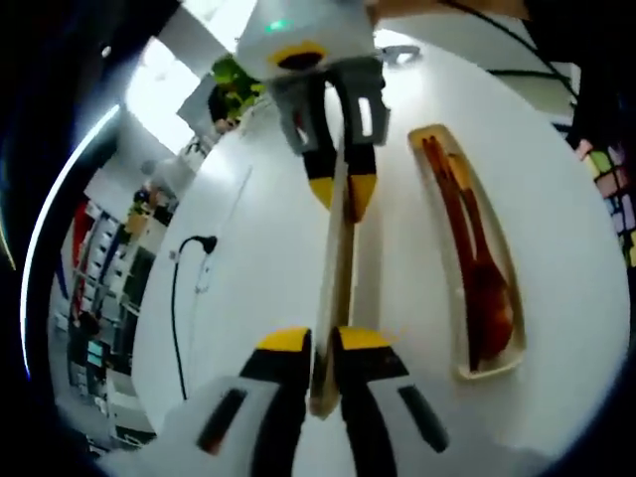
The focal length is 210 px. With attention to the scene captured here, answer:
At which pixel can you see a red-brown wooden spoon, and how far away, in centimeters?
(492, 298), 10.5 centimeters

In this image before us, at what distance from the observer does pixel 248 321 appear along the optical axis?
0.721 ft

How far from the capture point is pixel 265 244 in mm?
272

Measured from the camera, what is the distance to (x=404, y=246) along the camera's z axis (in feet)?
0.555

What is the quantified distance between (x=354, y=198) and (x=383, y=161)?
0.108m

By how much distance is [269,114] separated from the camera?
26.76 inches

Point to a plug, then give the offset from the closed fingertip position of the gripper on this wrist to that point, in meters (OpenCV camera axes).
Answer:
(209, 243), offset (-0.211, -0.035, 0.220)

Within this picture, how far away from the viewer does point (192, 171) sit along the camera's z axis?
2.185 m

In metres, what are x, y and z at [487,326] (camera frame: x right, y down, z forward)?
(0.112, 0.062, 0.099)

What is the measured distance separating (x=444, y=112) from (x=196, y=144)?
3442 millimetres

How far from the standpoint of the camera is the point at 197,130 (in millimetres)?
2216

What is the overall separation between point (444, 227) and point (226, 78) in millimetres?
896

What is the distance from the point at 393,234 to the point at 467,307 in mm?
93

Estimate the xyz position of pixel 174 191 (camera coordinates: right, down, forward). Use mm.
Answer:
(-1690, -500, 1867)

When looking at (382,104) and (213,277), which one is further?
(213,277)

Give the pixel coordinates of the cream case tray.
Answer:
[485,371]

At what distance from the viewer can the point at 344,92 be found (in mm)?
119

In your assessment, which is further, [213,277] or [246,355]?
[213,277]

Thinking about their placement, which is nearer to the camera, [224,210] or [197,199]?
[224,210]

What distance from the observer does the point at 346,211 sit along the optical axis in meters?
0.149
